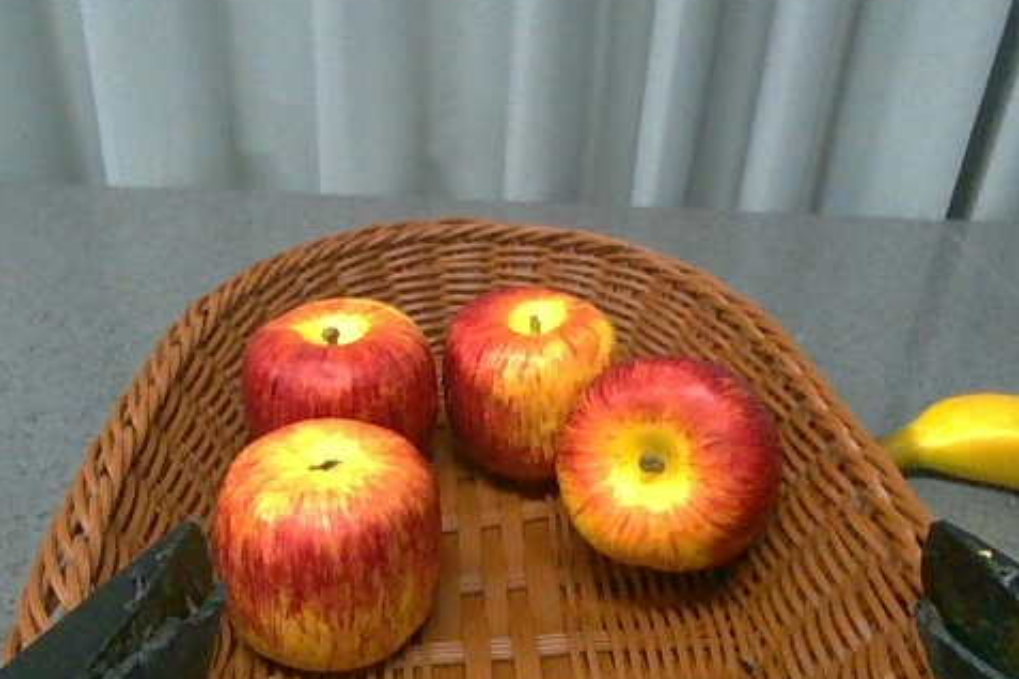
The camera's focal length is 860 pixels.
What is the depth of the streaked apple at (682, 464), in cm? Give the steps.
Actual size ~ 6.8 cm
Edge pixels: (558, 464), (780, 464)
Size in the image = 780 - 558 = 222 px
Depth = focal length * actual size / size in the image = 860 * 6.8 / 222 = 26.3 cm
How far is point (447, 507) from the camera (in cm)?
32.8
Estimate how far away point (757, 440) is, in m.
0.254
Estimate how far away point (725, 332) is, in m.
0.356
